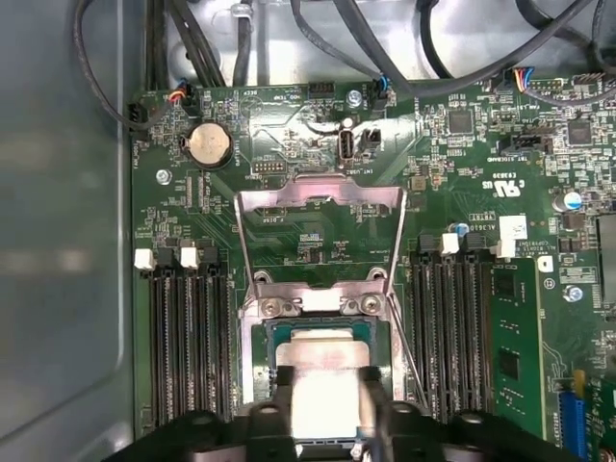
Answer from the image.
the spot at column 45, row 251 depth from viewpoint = 13 centimetres.
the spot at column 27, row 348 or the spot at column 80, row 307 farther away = The spot at column 80, row 307.
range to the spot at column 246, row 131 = 19 centimetres.
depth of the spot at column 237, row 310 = 18 centimetres.
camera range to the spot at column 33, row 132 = 12 centimetres.
